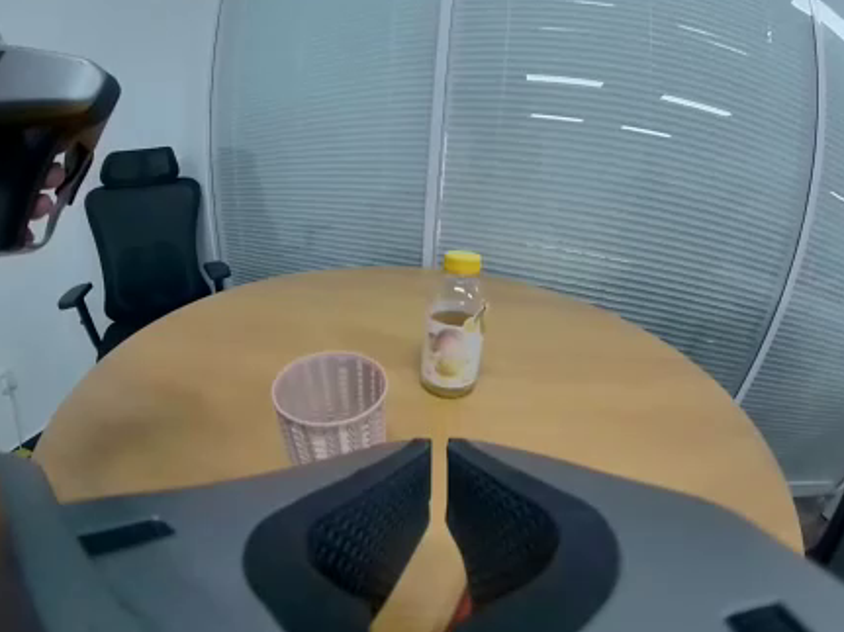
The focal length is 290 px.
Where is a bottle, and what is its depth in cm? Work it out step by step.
Position in the image: (457, 312)
Endpoints: (425, 320), (481, 326)
Size in the image = √((481 - 425)² + (326 - 320)²) = 56 px
True size ≈ 6.2 cm
Distance from the camera = focal length × true size / size in the image = 290 × 6.2 / 56 = 32.1 cm
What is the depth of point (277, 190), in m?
1.048
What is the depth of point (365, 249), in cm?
100.5
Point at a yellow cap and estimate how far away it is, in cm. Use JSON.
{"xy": [461, 263], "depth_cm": 30.0}
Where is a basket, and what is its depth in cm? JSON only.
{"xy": [329, 396], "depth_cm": 25.0}
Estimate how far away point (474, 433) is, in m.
0.297
